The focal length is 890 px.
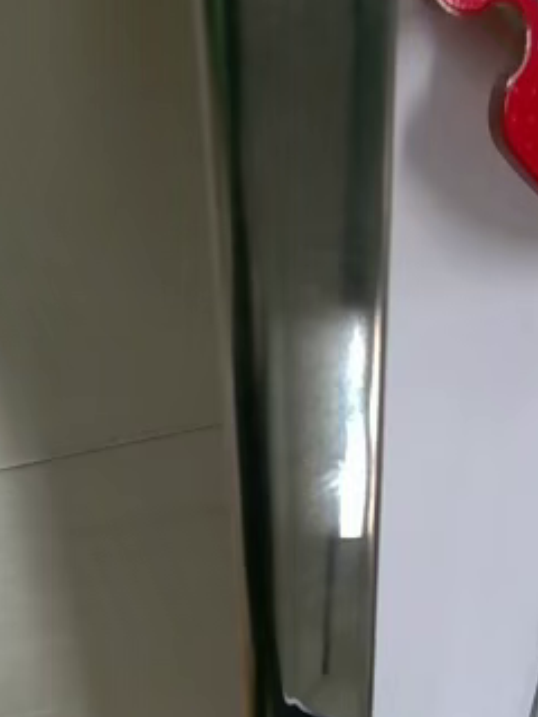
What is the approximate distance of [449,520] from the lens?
175 mm

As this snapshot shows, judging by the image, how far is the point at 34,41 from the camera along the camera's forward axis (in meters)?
0.100

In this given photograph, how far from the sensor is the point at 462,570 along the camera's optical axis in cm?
18.4

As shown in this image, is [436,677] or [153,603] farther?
[436,677]

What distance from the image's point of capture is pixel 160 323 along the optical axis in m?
0.125

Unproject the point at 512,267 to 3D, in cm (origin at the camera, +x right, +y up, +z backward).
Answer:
(4.3, 1.6, -15.2)

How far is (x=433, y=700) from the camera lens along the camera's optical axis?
0.200 metres

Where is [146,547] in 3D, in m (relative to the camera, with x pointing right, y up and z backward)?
(-0.019, -0.030, -0.142)

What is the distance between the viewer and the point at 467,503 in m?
0.175

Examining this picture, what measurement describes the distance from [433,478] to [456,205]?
0.178 feet

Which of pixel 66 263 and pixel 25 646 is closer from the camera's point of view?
pixel 66 263

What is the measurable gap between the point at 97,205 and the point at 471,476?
0.313 ft

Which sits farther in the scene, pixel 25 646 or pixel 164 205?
pixel 25 646

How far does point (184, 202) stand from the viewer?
118mm

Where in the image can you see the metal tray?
[305, 308]

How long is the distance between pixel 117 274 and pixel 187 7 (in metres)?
0.035

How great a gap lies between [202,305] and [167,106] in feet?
0.095

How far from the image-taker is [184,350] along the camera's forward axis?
12.9 cm
